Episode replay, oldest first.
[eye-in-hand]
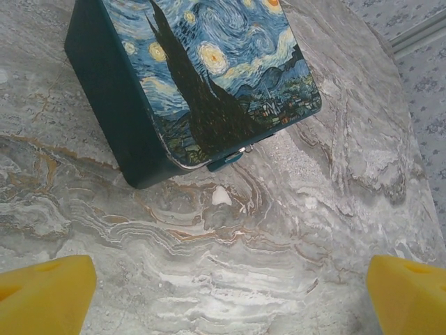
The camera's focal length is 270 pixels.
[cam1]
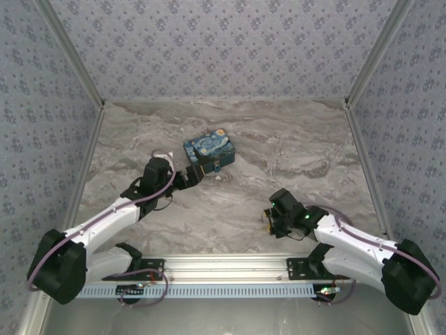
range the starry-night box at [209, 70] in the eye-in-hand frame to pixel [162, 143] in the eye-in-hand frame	2.5 inches
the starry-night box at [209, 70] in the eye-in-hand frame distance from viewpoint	6.8 inches
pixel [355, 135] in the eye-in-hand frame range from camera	17.5 inches
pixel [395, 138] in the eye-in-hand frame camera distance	21.7 inches
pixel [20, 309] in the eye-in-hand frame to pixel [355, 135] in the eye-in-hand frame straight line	18.5 inches
